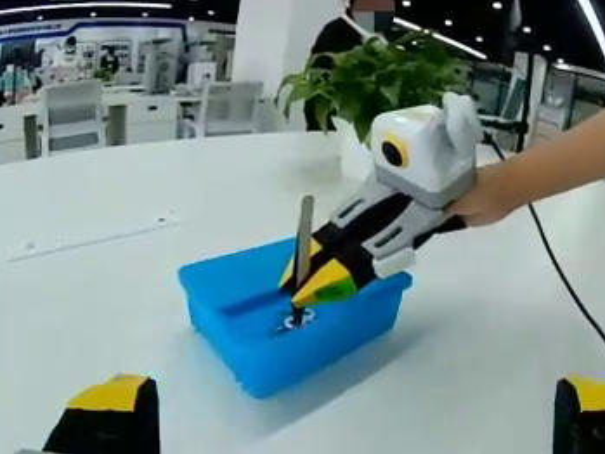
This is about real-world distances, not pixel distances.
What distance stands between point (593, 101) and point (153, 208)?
593.0 centimetres

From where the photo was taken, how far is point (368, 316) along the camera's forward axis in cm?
28.4

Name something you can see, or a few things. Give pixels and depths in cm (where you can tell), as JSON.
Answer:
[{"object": "potted plant", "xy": [373, 82], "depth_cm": 61.0}, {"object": "tweezers", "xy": [304, 241], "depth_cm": 26.8}, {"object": "container", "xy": [262, 324], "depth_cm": 31.0}, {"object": "dark cable", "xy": [583, 311]}]

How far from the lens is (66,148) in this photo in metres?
2.059

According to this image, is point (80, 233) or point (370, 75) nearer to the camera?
point (80, 233)

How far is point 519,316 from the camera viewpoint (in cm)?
33.3

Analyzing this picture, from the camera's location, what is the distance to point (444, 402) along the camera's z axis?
0.762ft

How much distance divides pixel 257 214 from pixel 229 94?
226.8 cm

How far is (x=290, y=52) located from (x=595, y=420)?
348.0cm

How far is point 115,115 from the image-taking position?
7.730 ft

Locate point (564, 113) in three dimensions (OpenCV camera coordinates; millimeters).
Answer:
(3958, -1765, 4372)

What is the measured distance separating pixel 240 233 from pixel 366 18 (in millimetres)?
1389

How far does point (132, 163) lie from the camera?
0.777 metres

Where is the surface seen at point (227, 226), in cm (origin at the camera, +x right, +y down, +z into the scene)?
(-10.4, -0.1, 50.1)

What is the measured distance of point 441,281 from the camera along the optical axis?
40.0 cm

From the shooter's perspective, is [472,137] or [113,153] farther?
[113,153]

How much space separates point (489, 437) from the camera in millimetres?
197

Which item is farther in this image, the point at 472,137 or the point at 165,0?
the point at 165,0
